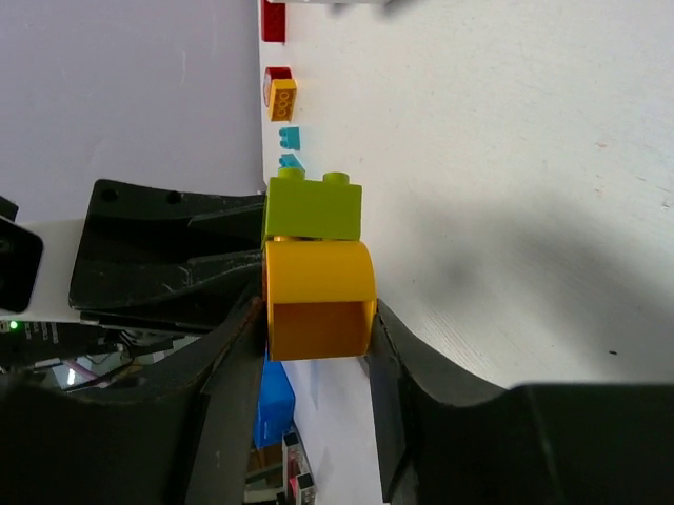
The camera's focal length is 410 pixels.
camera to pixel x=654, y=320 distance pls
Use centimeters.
about 18.3 cm

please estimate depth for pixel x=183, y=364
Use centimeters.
about 8.4 cm

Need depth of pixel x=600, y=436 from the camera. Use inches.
about 1.2 in

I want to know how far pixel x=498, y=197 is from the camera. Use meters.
about 0.261 m

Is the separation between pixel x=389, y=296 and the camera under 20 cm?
no

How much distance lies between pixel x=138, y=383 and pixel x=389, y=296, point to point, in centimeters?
about 36.5 cm

